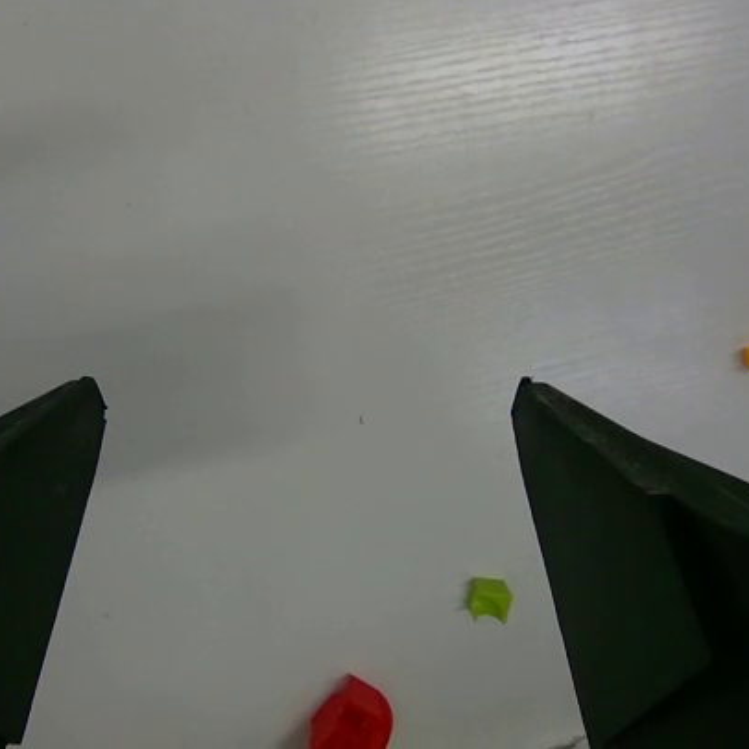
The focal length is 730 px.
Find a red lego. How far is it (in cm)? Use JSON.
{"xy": [353, 720], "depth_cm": 34.2}
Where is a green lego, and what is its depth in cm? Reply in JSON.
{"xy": [491, 596], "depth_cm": 33.9}
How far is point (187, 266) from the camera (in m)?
0.29
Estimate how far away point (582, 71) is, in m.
0.29
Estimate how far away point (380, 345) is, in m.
0.31
